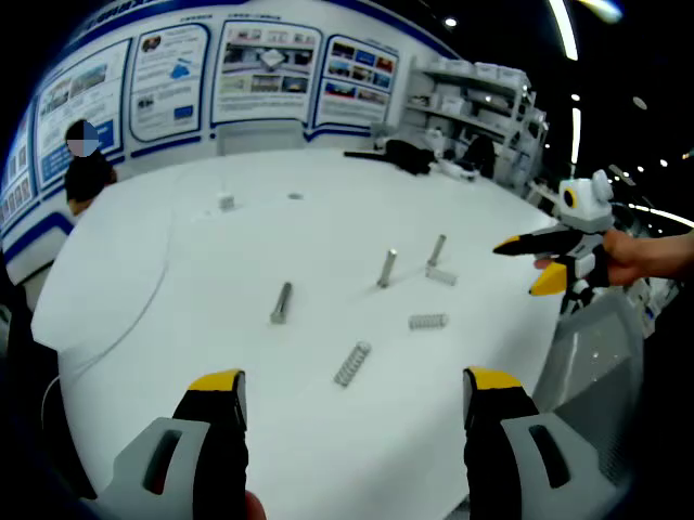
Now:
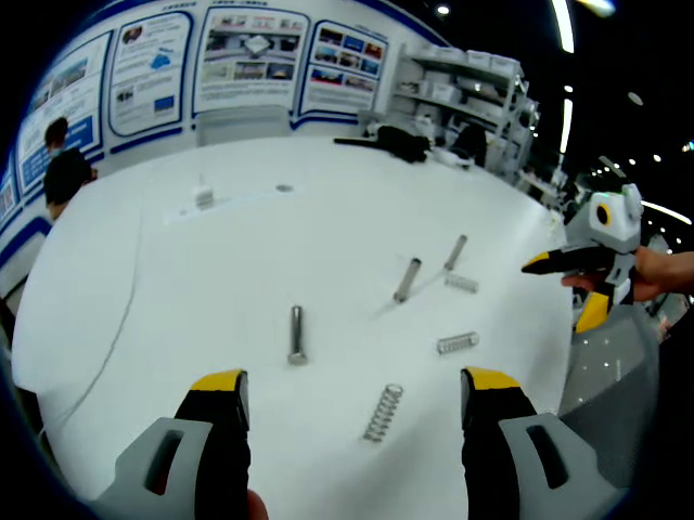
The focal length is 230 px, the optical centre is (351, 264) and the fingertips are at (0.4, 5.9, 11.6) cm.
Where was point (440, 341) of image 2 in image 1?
[412, 318]
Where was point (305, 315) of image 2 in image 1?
[294, 290]
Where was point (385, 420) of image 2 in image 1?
[352, 370]
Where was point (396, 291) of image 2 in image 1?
[379, 279]
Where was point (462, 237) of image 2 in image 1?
[441, 236]
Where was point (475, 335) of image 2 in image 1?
[446, 316]
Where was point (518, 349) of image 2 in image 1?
[489, 332]
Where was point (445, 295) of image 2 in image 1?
[424, 285]
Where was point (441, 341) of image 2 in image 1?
[413, 318]
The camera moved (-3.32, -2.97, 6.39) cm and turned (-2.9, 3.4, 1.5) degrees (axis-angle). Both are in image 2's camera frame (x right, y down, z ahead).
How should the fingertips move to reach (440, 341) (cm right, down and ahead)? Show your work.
In image 1: (412, 318)
Lens distortion: too large to triangulate
Estimated depth ≈ 21.7 cm
Right of the camera ≈ 9.3 cm
Down from the camera ≈ 8.0 cm
Offset = (right, down, depth) - fingertips = (9.3, 8.0, 21.7) - (0.4, 5.9, 11.6) = (8.9, 2.1, 10.1) cm
Is that point where the fingertips would close? no
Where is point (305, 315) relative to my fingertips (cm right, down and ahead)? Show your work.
In image 1: (294, 290)
Lens distortion: small
Corrected for the turn = (294, 290) rotated by (2.9, -3.4, -1.5) degrees = (280, 280)
Disparity in y = 280 - 315 = -35 px
Pixels from centre = 280 - 264 = 16 px
Depth = (focal length * move down - pixels from centre * move ahead) / disparity = (230 * (-2.97) - 16 * 6.39) / (-35) = (-683.1 - 102.24) / (-35) = -785.34 / (-35) = 22.4 cm
Right of the camera = (x - centre x) * depth / focal length = (305 - 351) * 22.4 / 230 = -4.5 cm
Down from the camera = (y - centre y) * depth / focal length = (315 - 264) * 22.4 / 230 = 5.0 cm
Offset = (right, down, depth) - fingertips = (-4.5, 5.0, 22.4) - (0.4, 5.9, 11.6) = (-4.9, -0.9, 10.8) cm
Is that point where the fingertips would close? no
